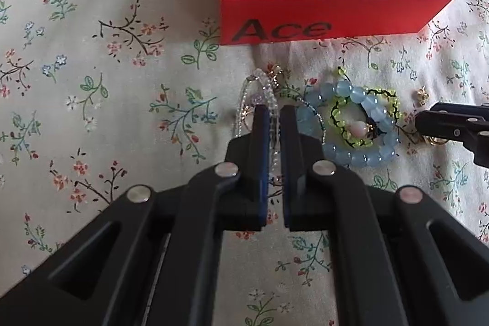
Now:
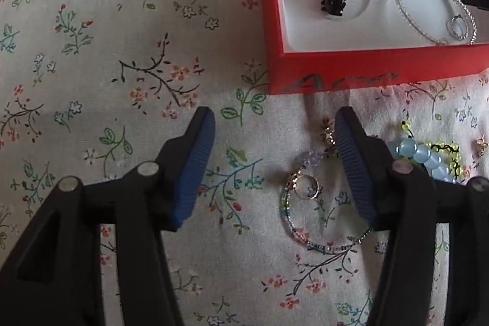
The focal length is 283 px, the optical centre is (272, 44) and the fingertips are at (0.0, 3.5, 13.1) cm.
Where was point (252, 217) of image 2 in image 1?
[208, 148]
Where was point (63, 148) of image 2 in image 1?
[49, 98]
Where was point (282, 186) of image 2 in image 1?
[233, 122]
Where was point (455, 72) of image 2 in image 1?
[391, 29]
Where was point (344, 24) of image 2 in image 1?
out of view
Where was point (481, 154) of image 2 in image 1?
[422, 103]
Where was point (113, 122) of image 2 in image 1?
[92, 70]
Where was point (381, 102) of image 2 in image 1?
[319, 50]
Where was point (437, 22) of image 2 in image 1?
out of view
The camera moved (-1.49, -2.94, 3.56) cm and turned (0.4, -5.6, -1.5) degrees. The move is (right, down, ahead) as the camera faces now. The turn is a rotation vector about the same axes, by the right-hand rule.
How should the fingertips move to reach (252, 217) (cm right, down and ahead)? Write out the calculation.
In image 1: (208, 148)
Lens distortion: too large to triangulate
Depth by eye ≈ 13.6 cm
Right of the camera ≈ -1.1 cm
Down from the camera ≈ 9.6 cm
Offset = (right, down, depth) - fingertips = (-1.1, 9.6, 13.6) - (0.0, 3.5, 13.1) = (-1.1, 6.1, 0.5) cm
Between the fingers? no
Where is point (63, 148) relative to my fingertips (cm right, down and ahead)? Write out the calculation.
In image 1: (49, 98)
Lens distortion: too large to triangulate
Depth by eye ≈ 13.1 cm
Right of the camera ≈ -12.9 cm
Down from the camera ≈ 6.5 cm
Offset = (right, down, depth) - fingertips = (-12.9, 6.5, 13.1) - (0.0, 3.5, 13.1) = (-12.9, 3.0, 0.0) cm
Between the fingers? no
